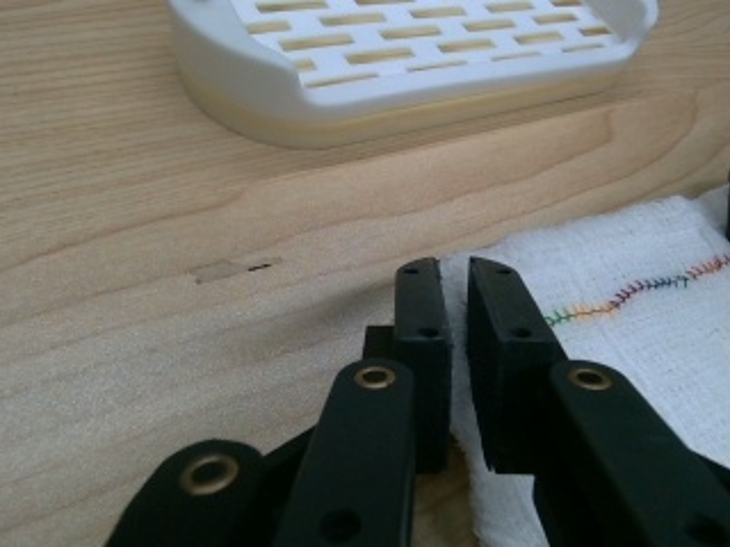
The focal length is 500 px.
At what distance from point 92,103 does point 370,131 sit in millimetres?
71

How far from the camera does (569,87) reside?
0.165 metres

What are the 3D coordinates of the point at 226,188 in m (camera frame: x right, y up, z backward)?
(-0.033, 0.021, -0.124)

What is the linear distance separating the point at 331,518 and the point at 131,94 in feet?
0.412

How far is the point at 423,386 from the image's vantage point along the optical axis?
0.075 m

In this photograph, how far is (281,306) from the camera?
11.0 cm

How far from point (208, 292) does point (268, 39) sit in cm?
7.4

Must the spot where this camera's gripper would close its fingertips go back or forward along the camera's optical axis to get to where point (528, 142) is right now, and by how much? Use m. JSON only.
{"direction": "forward", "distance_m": 0.042}

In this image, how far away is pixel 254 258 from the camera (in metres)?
0.115

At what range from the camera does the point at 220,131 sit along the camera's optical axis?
133mm

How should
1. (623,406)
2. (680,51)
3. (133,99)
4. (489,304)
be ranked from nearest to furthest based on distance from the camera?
(623,406), (489,304), (133,99), (680,51)

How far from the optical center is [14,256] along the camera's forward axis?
106 millimetres

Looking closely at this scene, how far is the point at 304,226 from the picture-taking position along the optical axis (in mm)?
122

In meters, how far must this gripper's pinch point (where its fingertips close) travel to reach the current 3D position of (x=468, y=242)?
0.024

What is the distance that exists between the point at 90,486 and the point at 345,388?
0.171 ft

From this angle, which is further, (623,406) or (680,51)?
(680,51)

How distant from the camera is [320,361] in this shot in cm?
10.5

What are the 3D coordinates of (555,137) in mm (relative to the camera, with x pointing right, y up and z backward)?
(63, 45, -158)

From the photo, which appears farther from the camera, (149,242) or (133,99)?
(133,99)

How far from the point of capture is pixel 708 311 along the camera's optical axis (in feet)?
0.418

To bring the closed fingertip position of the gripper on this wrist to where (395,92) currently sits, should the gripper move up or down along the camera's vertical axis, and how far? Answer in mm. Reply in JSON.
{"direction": "up", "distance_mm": 55}

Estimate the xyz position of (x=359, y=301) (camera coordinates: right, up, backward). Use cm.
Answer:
(-0.1, -0.7, -11.4)

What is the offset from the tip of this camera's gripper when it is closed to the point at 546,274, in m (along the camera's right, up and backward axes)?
(0.026, 0.007, -0.006)

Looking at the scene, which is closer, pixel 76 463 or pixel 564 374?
pixel 564 374

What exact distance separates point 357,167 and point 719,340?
101mm

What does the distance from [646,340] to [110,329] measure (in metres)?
0.114

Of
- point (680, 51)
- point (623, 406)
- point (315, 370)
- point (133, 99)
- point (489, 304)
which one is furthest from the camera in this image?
point (680, 51)
